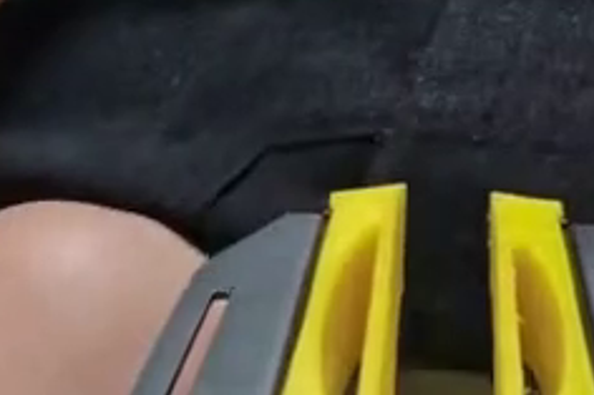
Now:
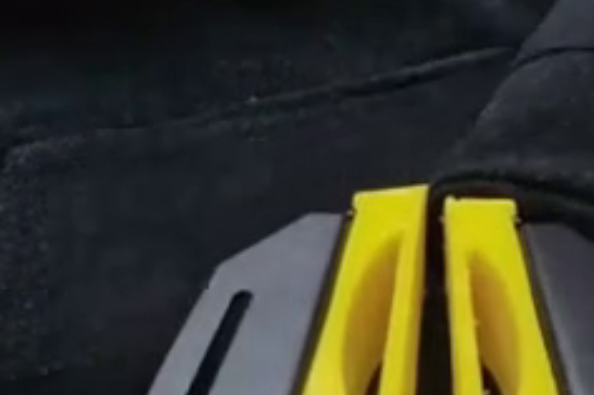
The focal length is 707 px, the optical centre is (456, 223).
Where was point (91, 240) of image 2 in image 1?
[539, 51]
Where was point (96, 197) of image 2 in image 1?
[544, 20]
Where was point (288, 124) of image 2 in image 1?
out of view
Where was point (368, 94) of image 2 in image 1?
out of view
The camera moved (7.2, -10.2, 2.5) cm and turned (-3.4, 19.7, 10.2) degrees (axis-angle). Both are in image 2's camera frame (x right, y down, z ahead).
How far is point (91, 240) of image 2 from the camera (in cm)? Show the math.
Same point in image 1: (539, 51)
Lens distortion: too large to triangulate
Depth by eye: about 28.6 cm
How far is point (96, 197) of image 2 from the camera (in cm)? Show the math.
Same point in image 1: (544, 20)
Lens distortion: too large to triangulate
Depth by eye: about 29.6 cm
